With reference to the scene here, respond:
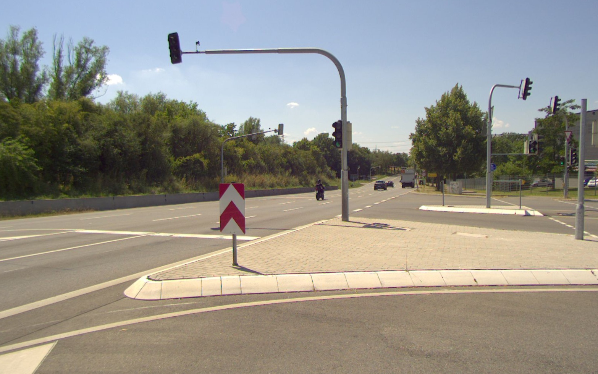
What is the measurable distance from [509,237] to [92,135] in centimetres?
2713

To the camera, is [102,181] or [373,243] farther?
[102,181]

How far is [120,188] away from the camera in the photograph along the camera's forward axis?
26472 millimetres

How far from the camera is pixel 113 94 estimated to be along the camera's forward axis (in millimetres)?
49579

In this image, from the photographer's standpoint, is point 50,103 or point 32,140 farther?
point 50,103

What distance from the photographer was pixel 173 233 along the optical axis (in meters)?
10.3

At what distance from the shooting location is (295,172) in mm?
61491

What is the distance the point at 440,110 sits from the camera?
41.6 meters

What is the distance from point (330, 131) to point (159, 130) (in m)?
25.3

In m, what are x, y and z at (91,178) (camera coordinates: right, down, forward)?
(-14.88, -0.58, 26.45)

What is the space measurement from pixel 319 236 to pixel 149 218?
9.19 metres

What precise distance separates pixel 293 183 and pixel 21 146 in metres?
37.7

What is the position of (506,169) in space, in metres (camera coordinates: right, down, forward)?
(28.87, -2.36, 53.41)

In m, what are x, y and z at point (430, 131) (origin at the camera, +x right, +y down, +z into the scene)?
(14.32, -5.75, 41.48)

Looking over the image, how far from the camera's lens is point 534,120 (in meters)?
46.2

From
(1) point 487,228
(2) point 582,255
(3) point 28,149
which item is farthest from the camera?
(3) point 28,149

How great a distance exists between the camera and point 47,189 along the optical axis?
22287 mm

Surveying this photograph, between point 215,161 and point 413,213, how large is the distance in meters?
30.0

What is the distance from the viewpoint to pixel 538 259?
6.68 m

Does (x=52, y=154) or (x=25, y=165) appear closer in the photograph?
(x=25, y=165)

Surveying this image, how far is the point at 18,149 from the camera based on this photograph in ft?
69.3

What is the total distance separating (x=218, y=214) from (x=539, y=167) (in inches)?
1891

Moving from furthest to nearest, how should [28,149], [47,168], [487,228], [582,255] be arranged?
[47,168] → [28,149] → [487,228] → [582,255]
